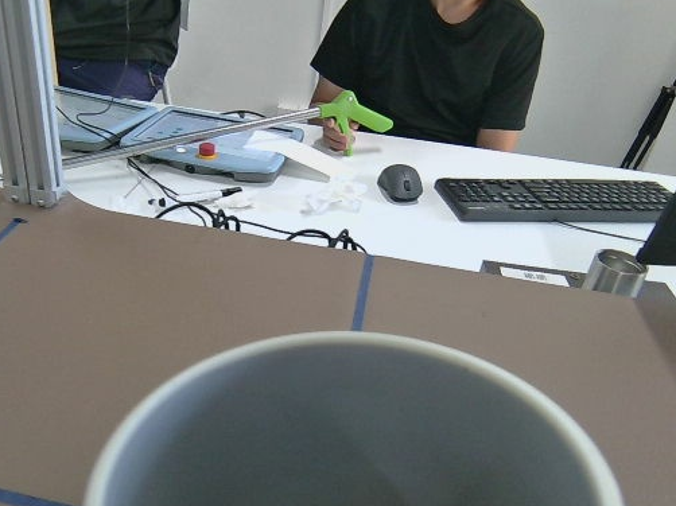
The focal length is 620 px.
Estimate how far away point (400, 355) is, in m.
0.131
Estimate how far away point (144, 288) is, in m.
0.624
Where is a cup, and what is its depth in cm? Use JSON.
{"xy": [313, 477], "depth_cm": 14.4}
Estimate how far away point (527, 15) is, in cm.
131.6
